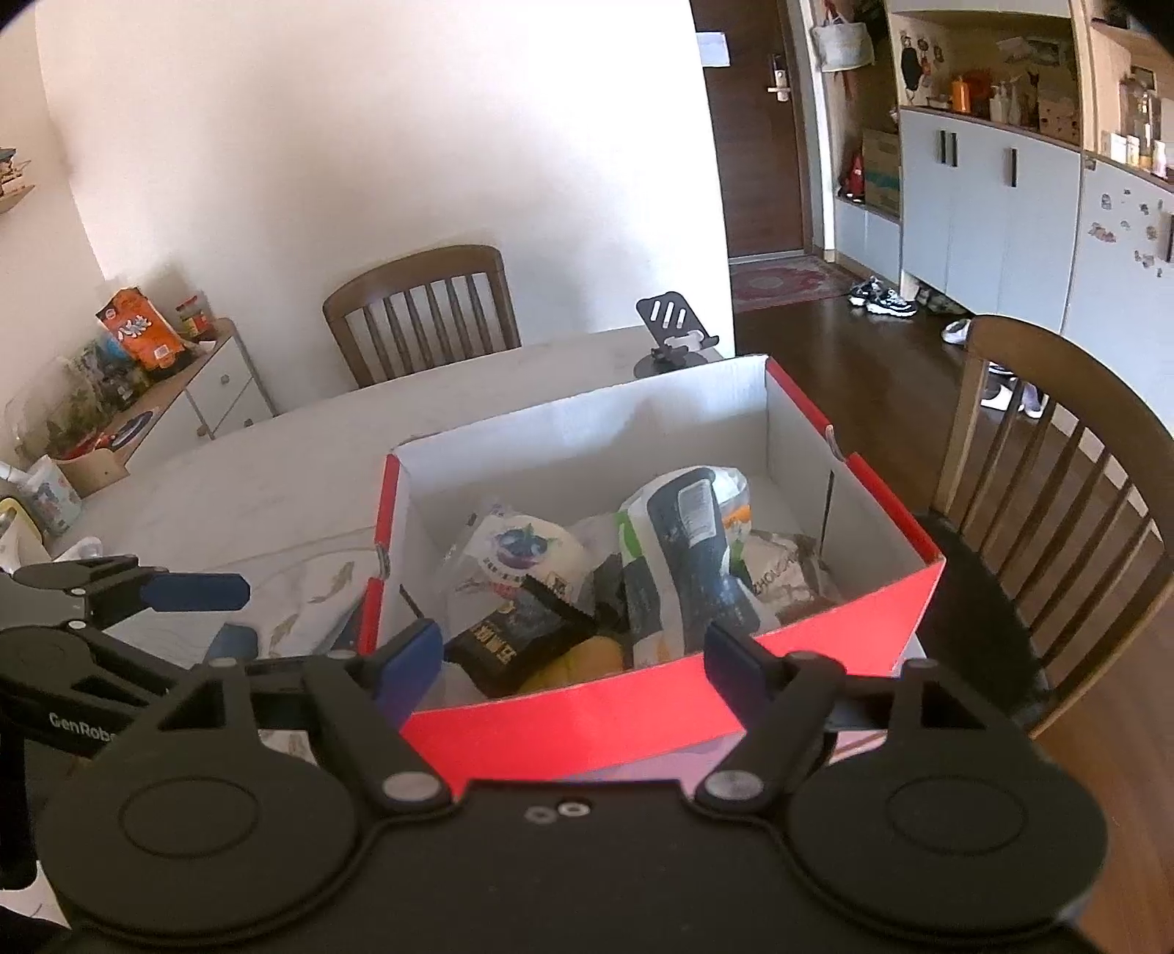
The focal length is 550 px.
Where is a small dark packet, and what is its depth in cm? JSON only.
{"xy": [532, 627], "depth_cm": 27.0}
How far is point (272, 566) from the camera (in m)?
0.472
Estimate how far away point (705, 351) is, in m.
0.600
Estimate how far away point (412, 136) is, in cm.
99.0
